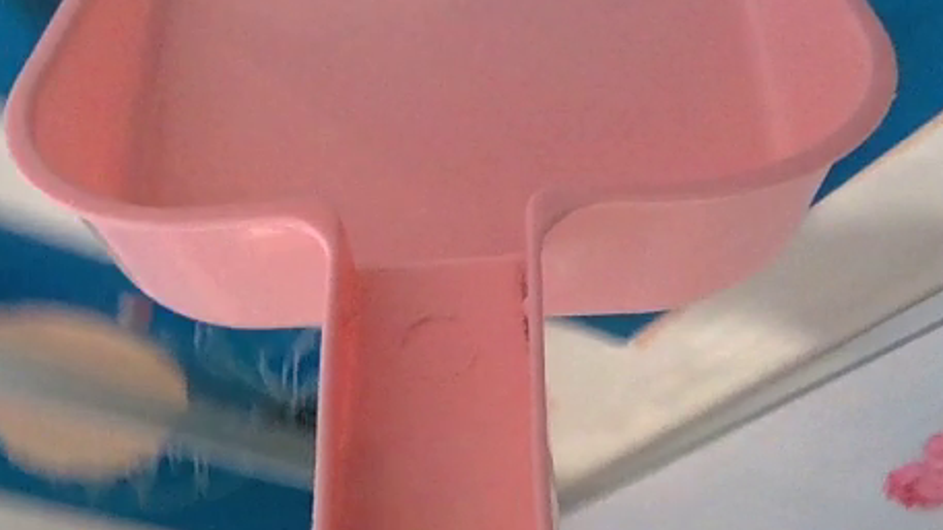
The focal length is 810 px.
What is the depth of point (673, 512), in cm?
77.5
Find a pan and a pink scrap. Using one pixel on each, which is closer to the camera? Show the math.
Pan: at (459, 95), depth ≈ 16.0 cm
Pink scrap: at (937, 473), depth ≈ 51.5 cm
Comparison: 16.0 < 51.5
Answer: pan
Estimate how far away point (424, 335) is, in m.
0.10
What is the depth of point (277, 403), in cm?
87.8
